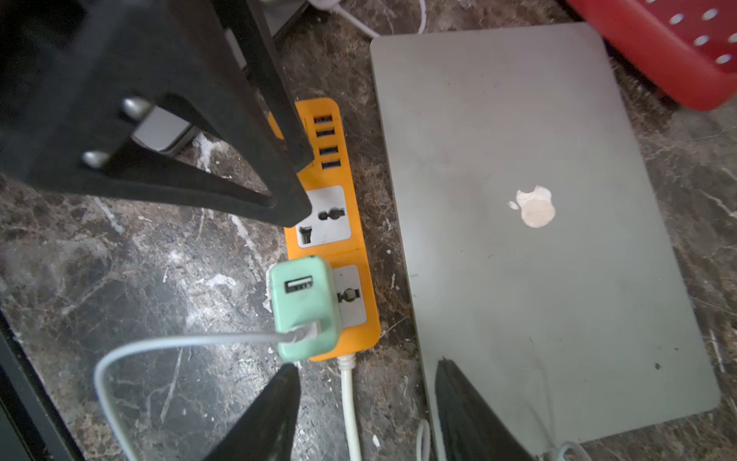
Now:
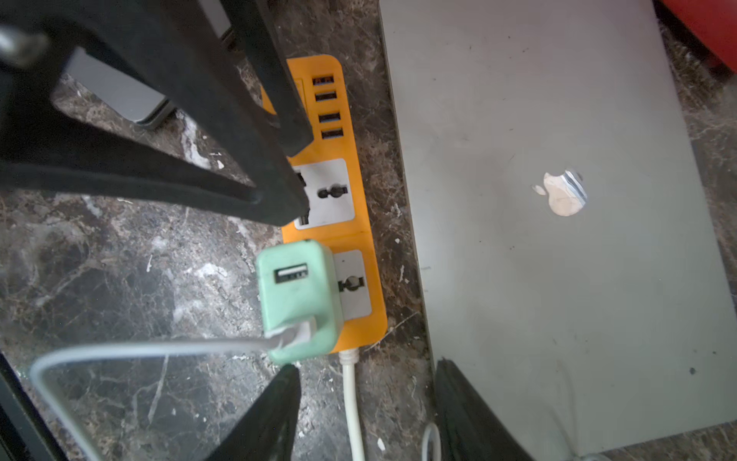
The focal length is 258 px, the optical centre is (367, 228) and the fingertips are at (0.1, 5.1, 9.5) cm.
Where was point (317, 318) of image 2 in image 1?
[321, 321]
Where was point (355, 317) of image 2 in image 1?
[352, 326]
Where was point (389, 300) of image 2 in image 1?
[381, 306]
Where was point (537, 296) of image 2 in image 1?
[514, 299]
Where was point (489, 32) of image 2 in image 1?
[465, 71]
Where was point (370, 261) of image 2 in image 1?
[365, 274]
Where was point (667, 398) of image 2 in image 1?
[636, 391]
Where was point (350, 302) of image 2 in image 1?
[348, 312]
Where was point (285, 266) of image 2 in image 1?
[294, 278]
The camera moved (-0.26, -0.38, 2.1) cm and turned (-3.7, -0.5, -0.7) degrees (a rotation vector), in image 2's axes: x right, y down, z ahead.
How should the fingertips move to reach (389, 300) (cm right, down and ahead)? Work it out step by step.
Match in image 1: (381, 306)
Lens distortion: small, but non-square pixels can throw off triangulation
Depth ≈ 17.1 cm
Right of the camera ≈ 1.5 cm
Down from the camera ≈ 4.4 cm
From the fingertips = (right, down, depth) - fingertips = (1.5, 4.4, 17.1) - (0.1, 5.1, 9.5) = (1.4, -0.7, 7.6) cm
Between the fingers? no
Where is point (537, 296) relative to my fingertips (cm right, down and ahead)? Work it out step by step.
Match in image 1: (514, 299)
Lens distortion: small
Corrected for the turn = (514, 299) rotated by (3.7, 0.5, 0.7) degrees = (514, 283)
Shift in x = 514 - 537 = -23 px
Pixels from centre = 514 - 367 = 147 px
Depth = (focal length * move right - pixels from centre * move ahead) / shift = (258 * (-0.26) - 147 * 2.1) / (-23) = (-67.08 - 308.7) / (-23) = -375.78 / (-23) = 16.3 cm
Right of the camera ≈ 10.8 cm
Down from the camera ≈ 4.0 cm
From the fingertips = (right, down, depth) - fingertips = (10.8, 4.0, 16.3) - (0.1, 5.1, 9.5) = (10.7, -1.1, 6.8) cm
Between the fingers? no
